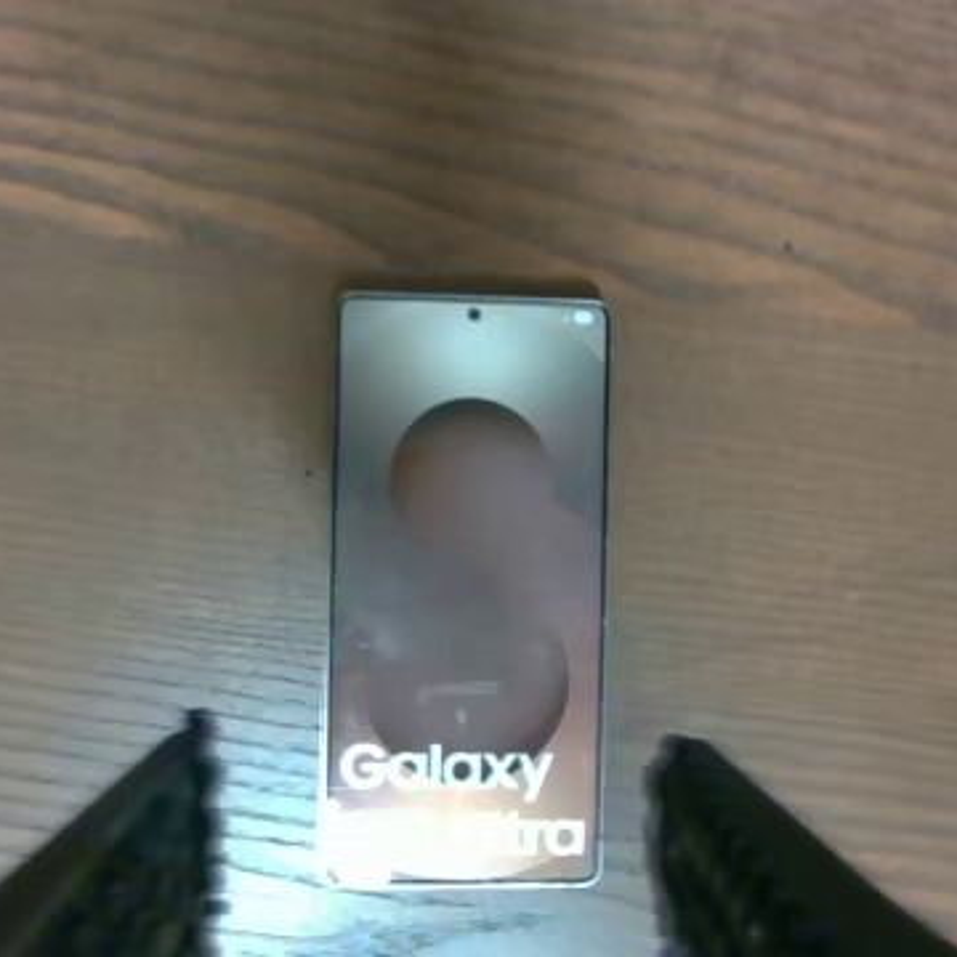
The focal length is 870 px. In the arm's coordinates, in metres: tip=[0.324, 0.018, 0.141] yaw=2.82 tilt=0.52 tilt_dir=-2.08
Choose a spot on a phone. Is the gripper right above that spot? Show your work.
Phone: at (469, 490)
Where the gripper would land: (402, 629)
Error right in the picture ≈ 0.018 m
Error up in the picture ≈ 0.038 m
Picture right, in the arm's axes = (cos(yaw), sin(yaw)) = (cos(2.82), sin(2.82)) = (-0.949, 0.316)
Picture up, in the arm's axes = (-sin(yaw), cos(yaw)) = (-0.316, -0.949)
Move = error right × picture right + error up × picture up = 0.018 × (-0.949, 0.316) + 0.038 × (-0.316, -0.949) = (-0.029, -0.030) m
Target = tip + move = (0.324, 0.018) + (-0.029, -0.030) = (0.295, -0.012) m
Length of the move = √((-0.029)² + (-0.030)²) = 0.042 m
Lined up (within 0.02 m)? 0.042 ≥ 0.02, so no
